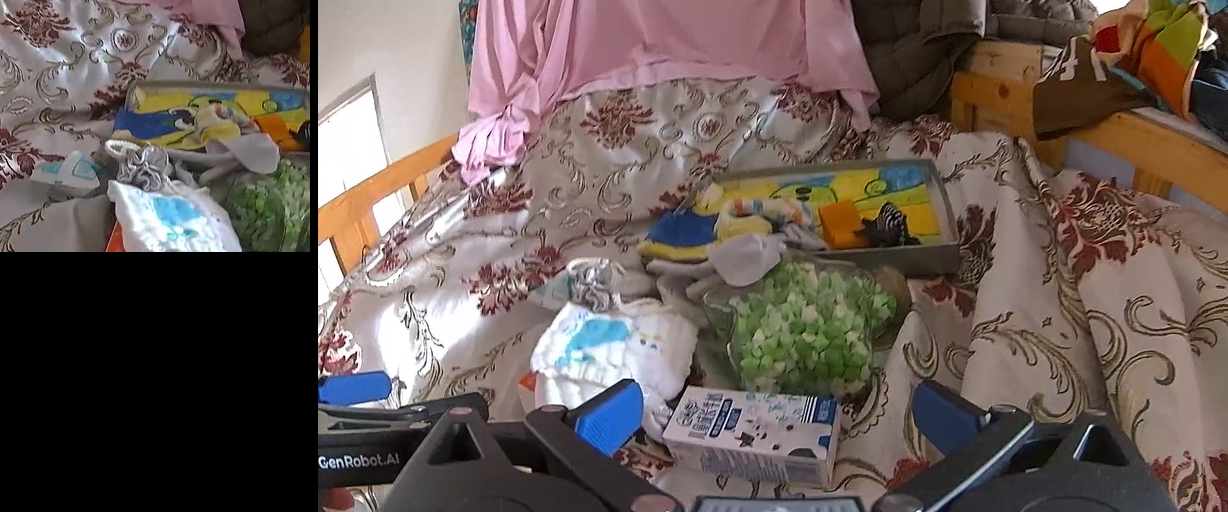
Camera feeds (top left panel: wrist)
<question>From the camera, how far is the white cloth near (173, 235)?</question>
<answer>0.240 metres</answer>
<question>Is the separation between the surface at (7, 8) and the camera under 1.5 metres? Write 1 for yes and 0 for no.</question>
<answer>1</answer>
